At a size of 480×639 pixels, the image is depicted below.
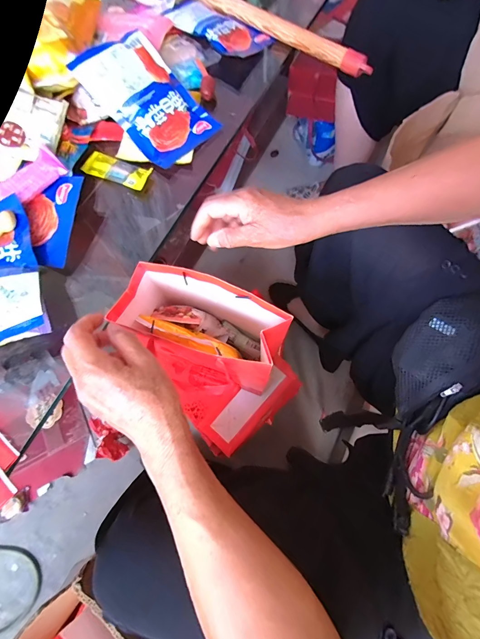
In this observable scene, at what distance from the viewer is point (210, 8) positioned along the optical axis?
0.548 metres

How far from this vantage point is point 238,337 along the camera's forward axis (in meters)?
0.492

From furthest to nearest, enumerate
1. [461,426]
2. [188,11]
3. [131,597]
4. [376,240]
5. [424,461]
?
[188,11] > [376,240] > [424,461] > [461,426] > [131,597]

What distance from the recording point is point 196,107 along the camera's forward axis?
0.451 meters

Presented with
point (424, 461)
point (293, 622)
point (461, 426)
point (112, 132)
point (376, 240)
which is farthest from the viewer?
point (112, 132)

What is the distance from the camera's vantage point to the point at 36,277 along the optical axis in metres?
0.332

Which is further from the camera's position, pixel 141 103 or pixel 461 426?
pixel 141 103

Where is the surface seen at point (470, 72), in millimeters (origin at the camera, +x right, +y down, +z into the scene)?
(403, -432, 540)

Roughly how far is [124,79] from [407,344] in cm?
49.7

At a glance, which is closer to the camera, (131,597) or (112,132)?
(131,597)

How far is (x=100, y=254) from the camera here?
83.3cm

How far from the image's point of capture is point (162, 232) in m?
0.874

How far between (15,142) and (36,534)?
78.9 cm

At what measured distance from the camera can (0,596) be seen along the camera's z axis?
0.652 meters

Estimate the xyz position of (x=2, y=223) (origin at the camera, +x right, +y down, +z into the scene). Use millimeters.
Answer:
(-269, -109, 349)

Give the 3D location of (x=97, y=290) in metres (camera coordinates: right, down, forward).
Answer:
(-0.397, -0.080, 0.860)

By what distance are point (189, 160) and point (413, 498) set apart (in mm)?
483

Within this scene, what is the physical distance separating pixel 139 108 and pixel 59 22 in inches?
5.59

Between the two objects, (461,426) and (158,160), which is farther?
(158,160)

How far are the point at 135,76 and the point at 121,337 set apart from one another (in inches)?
14.39

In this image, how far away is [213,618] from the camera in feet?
0.713

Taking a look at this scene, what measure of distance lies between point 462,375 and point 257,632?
290mm

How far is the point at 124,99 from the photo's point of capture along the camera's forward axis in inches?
16.17
